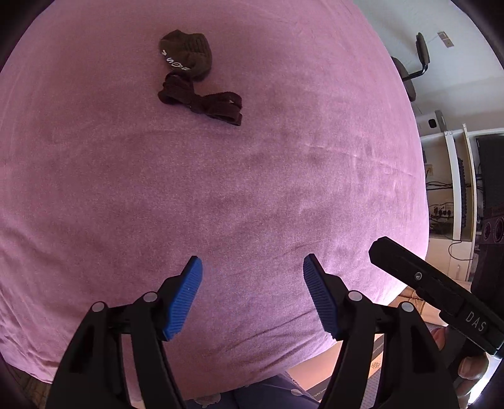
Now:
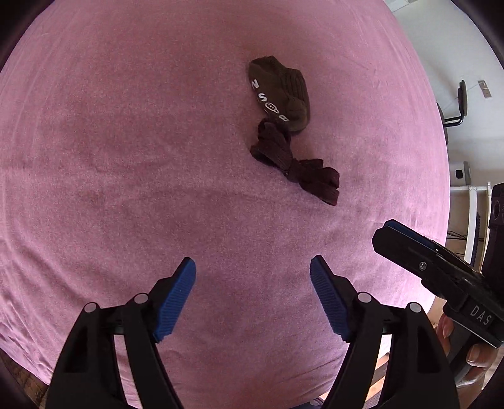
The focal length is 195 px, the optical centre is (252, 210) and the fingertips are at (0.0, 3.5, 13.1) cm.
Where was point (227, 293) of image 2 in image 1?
[153, 222]
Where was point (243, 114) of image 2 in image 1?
[155, 76]
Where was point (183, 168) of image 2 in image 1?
[110, 123]
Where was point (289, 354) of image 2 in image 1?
[243, 299]
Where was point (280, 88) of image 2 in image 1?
[183, 49]
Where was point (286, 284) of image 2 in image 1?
[211, 210]
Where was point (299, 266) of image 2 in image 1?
[223, 190]
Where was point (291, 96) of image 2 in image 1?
[192, 52]
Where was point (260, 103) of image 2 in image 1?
[168, 65]
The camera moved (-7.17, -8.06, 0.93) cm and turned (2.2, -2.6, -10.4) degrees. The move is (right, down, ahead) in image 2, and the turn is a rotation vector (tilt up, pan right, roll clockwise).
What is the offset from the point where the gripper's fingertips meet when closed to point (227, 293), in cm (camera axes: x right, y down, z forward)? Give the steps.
Same point in image 1: (153, 222)
Lens distortion: too large to triangulate
Depth by eye ≈ 17.9 cm
Right of the camera ≈ -2.5 cm
Down from the camera ≈ 8.2 cm
Offset = (right, down, depth) - fingertips = (-2.5, 8.2, 17.9) - (0.0, 3.5, 13.1) = (-2.5, 4.7, 4.8) cm
Would the fingertips close on that exact spot? no
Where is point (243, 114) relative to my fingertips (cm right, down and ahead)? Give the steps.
Same point in image 1: (155, 76)
Lens distortion: too large to triangulate
Depth by eye ≈ 17.6 cm
Right of the camera ≈ -0.9 cm
Down from the camera ≈ -9.5 cm
Offset = (right, down, depth) - fingertips = (-0.9, -9.5, 17.6) - (0.0, 3.5, 13.1) = (-0.9, -13.0, 4.5) cm
Would the fingertips close on that exact spot? no
